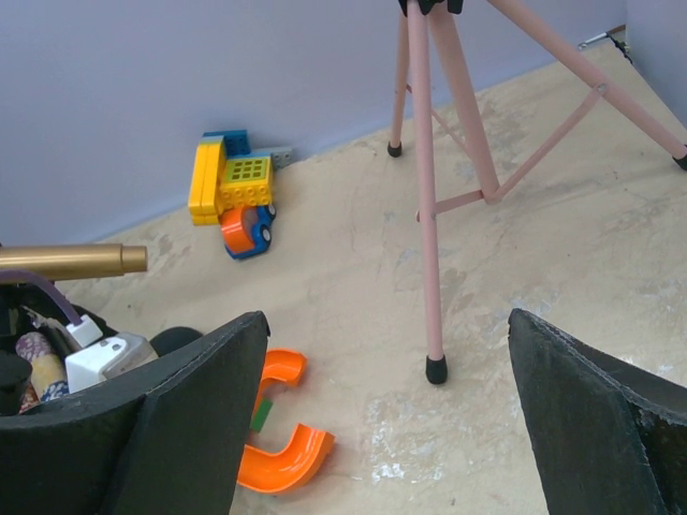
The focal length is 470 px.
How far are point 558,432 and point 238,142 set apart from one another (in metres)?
0.68

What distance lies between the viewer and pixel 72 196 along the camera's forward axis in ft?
2.68

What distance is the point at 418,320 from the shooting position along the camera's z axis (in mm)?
471

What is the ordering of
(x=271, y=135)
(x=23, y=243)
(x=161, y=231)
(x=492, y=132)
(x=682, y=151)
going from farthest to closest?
(x=23, y=243), (x=161, y=231), (x=271, y=135), (x=492, y=132), (x=682, y=151)

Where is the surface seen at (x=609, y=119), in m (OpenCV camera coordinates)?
(0.308, -0.160, 0.513)

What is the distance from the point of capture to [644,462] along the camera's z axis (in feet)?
0.21

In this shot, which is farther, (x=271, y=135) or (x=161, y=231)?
(x=161, y=231)

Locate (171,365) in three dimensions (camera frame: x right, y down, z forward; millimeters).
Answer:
(-36, 23, 102)

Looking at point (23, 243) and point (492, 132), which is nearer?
point (492, 132)

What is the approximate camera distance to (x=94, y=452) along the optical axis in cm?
6.7

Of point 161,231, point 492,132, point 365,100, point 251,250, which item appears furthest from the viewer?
point 161,231

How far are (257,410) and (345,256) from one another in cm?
20.1

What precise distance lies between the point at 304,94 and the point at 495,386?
0.49m

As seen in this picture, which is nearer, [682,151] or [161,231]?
[682,151]

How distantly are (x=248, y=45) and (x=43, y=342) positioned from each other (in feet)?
1.60

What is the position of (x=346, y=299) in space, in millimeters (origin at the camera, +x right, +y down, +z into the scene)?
(4, 48, 528)

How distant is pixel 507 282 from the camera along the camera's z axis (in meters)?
0.45

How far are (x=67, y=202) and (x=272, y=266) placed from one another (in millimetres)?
436

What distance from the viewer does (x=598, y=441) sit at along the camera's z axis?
0.08 metres

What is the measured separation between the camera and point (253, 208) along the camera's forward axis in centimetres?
63.9

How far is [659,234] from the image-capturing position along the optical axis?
0.41 metres

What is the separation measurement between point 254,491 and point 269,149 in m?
0.50

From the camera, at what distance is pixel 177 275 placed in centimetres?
69.5
